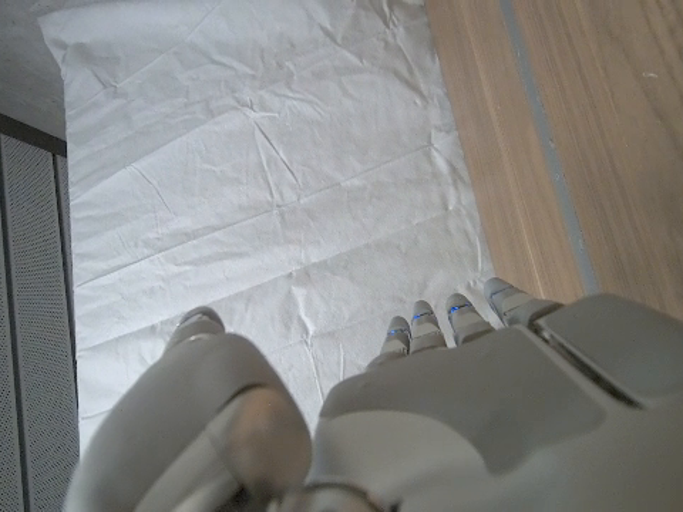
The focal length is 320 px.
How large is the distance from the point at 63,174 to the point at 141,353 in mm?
1300

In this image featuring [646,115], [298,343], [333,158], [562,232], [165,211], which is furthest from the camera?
[165,211]

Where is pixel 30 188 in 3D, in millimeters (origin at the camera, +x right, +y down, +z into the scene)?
(-1257, -249, 1291)

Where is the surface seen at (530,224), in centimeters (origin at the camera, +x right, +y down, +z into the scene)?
(19.0, -2.9, 31.8)

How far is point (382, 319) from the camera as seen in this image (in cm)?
50.7

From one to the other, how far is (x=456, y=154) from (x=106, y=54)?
81.3 cm

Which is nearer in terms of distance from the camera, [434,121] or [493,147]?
[493,147]

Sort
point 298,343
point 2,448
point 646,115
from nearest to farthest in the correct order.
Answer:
point 646,115 < point 298,343 < point 2,448

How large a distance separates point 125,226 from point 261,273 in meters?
0.328

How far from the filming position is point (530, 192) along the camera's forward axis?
30.3 centimetres

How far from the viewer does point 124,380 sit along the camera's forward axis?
0.600 metres

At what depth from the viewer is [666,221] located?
0.153 m

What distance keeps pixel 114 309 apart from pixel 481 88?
2.399 feet

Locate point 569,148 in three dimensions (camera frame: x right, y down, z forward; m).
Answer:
(0.158, -0.068, 0.222)

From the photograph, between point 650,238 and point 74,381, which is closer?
point 650,238

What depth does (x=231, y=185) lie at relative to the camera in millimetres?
613

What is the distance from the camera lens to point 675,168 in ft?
0.471

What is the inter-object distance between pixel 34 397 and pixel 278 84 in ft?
4.306

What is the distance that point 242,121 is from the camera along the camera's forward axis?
24.29 inches

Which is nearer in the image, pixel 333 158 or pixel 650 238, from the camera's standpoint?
pixel 650 238

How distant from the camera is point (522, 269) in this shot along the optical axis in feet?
1.189

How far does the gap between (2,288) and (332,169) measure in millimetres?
1311

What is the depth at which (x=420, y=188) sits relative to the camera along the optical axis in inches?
20.95
